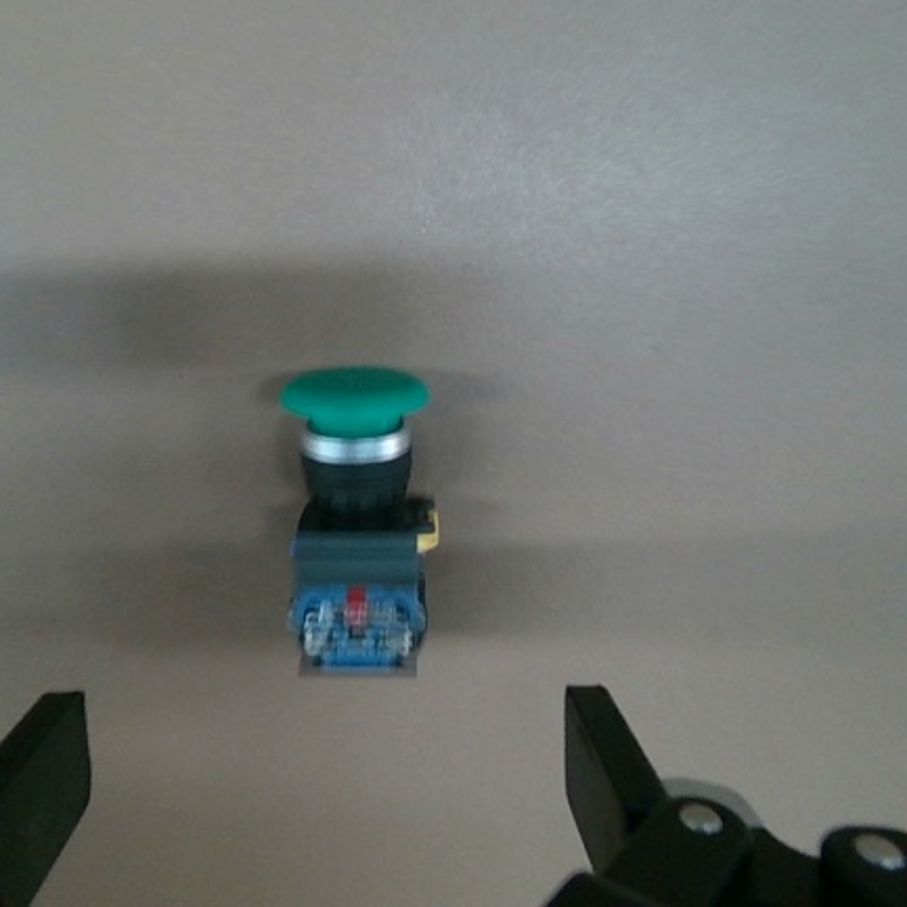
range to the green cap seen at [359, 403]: 20.1 centimeters
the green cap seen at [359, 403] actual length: 3.7 centimeters
